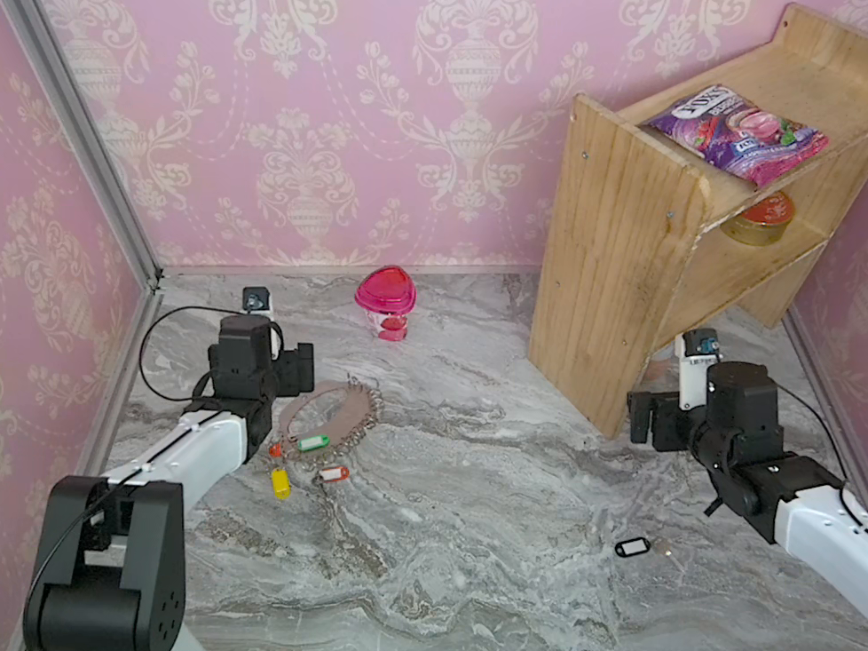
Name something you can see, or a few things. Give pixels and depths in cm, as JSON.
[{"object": "purple snack bag", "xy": [727, 130], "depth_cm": 73.1}, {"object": "wooden shelf", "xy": [643, 250], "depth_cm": 75.4}, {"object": "red lid tin can", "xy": [763, 224], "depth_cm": 94.9}]
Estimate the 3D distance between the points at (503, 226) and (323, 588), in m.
0.680
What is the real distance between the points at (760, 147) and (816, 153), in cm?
9.0
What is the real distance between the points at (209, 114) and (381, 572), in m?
0.731
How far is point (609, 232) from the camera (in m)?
0.786
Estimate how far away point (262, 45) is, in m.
0.946
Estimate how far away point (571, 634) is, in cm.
82.2
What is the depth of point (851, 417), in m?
1.071
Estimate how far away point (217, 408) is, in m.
0.689
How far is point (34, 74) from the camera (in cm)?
93.4
